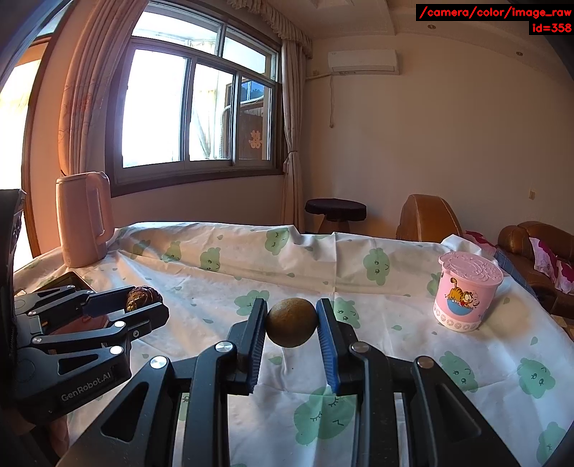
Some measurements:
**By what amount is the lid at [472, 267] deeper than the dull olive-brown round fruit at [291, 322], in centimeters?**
About 11.6 centimeters further away.

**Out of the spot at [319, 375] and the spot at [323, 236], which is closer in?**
the spot at [319, 375]

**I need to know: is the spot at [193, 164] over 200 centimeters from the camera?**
no

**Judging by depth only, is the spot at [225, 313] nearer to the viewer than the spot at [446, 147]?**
yes

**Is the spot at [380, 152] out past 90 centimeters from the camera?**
yes

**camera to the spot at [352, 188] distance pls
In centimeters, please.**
Somewhere near 232.7 centimeters.

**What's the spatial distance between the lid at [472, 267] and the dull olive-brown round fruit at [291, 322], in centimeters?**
Around 27.0 centimeters.

